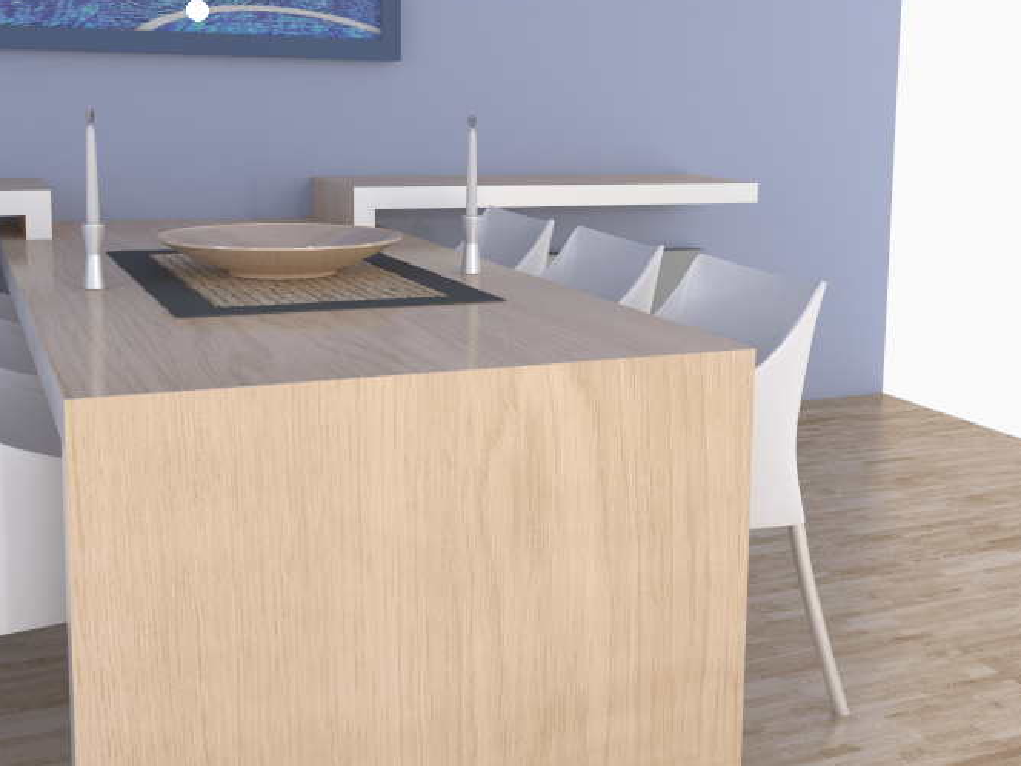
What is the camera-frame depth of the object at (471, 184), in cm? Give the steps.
Edges: (468, 117), (473, 274)
Physical size parallel to the image plane ~ 33.7 cm
Size in pixels = sqrt((473 - 468)**2 + (274 - 117)**2) = 157 px
Focal length ~ 1360 px
Distance from the camera = focal length * physical size / size in pixels = 1360 * 33.7 / 157 = 291.9 cm
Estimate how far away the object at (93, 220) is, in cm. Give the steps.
Edges: (91, 107), (94, 290)
Physical size parallel to the image plane ~ 34.5 cm
Size in pixels = sqrt((94 - 91)**2 + (290 - 107)**2) = 183 px
Distance from the camera = focal length * physical size / size in pixels = 1360 * 34.5 / 183 = 256.4 cm
